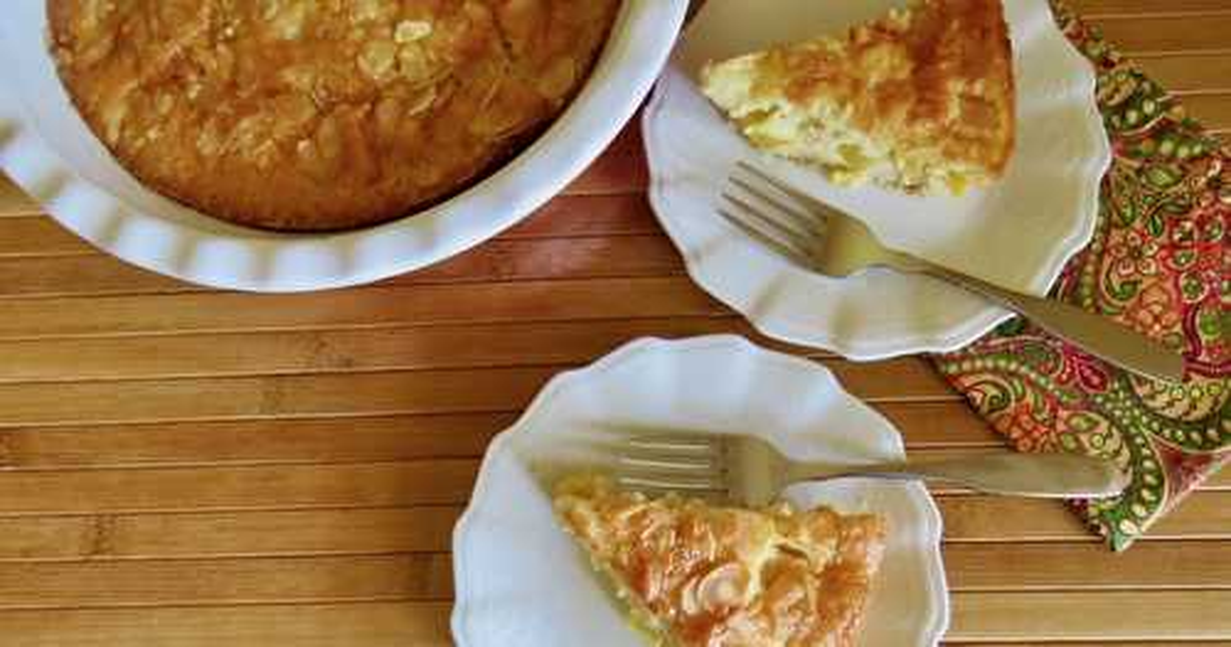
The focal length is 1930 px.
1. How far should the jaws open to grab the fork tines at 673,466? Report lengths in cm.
I'd say 2.0 centimeters.
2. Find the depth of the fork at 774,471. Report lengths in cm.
It's about 67.2 centimeters away.
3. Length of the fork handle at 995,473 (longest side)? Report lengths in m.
Best guess, 0.113 meters.
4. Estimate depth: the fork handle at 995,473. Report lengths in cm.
The camera is 65.6 centimeters from the fork handle at 995,473.
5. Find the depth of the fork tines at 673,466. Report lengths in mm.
That's 676 millimeters.
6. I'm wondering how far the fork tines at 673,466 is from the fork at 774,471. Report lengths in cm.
Looks like 3.5 centimeters.
